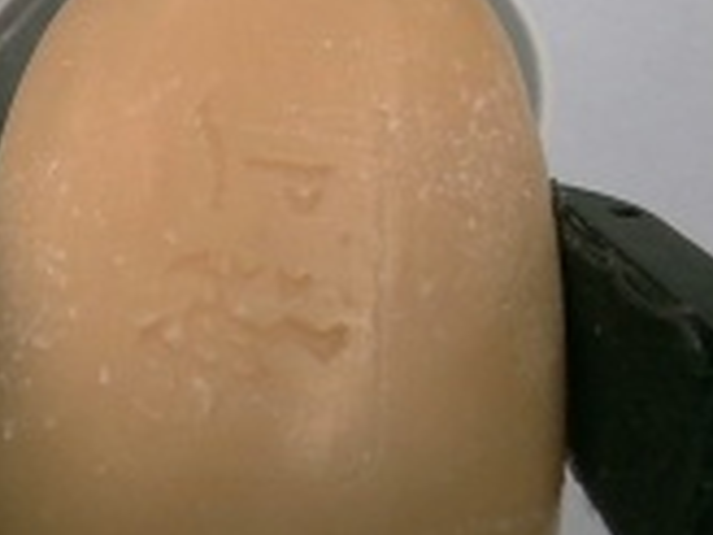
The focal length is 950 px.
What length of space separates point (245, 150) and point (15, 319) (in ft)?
0.085

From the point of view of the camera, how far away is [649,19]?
0.209m

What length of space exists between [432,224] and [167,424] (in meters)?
0.029

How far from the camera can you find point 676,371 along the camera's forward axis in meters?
0.082

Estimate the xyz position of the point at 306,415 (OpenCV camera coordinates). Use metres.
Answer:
(-0.004, 0.012, 0.077)

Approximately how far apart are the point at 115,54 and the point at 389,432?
0.145 ft

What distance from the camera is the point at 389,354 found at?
0.263 feet

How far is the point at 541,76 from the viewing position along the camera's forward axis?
0.662 feet

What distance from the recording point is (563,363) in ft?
0.314

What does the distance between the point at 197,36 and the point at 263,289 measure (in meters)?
0.026

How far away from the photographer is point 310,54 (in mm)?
89

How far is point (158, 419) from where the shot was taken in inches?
2.98

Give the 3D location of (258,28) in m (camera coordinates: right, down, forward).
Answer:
(-0.009, -0.023, 0.089)

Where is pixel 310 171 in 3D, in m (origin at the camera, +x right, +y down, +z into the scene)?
(-0.004, -0.008, 0.083)

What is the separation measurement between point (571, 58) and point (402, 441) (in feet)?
0.468

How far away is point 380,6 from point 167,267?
3.4cm

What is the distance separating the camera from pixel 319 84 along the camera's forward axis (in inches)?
3.43

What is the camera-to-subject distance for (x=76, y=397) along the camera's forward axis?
77 mm
